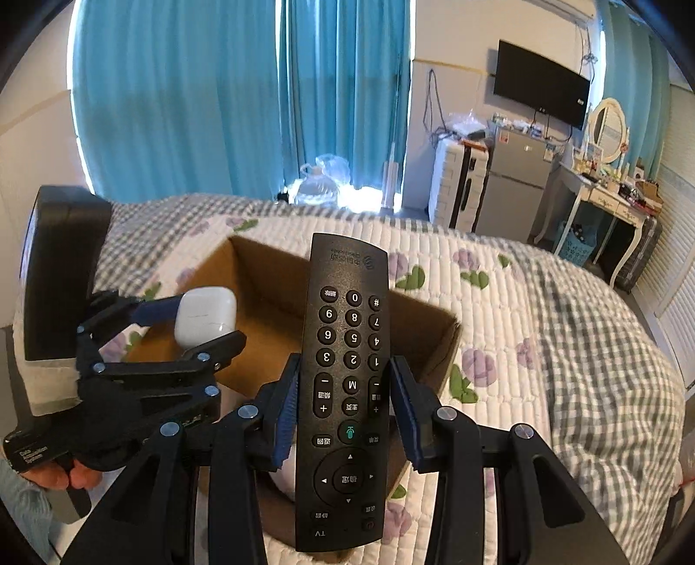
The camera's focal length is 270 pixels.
closer to camera: the case at (203, 314) or the surface at (293, 405)?
The surface at (293, 405).

Is the black remote control at (347, 370) more in the foreground than the surface at (345, 240)?
Yes.

Is the surface at (428, 117) at less than 100cm from the camera?
No.

